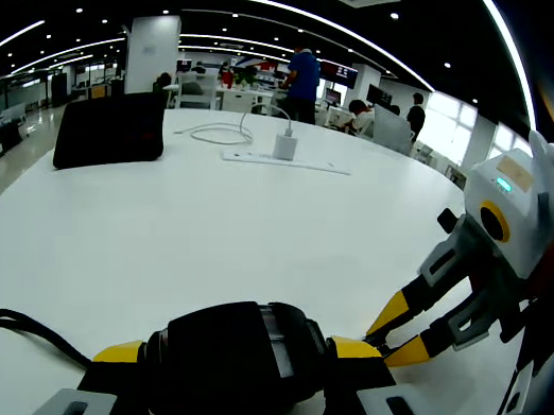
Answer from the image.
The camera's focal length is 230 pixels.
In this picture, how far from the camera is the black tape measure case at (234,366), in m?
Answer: The black tape measure case at (234,366) sits about 0.06 m away.
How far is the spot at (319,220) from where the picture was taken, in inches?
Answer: Estimated at 12 in.
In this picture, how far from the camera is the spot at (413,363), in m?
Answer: The depth is 0.11 m.
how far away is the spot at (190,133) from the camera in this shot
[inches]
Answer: Its depth is about 21 in.
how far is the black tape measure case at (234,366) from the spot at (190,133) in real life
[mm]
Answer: It comes to 585 mm.
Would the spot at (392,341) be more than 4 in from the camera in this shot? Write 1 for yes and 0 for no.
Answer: 1
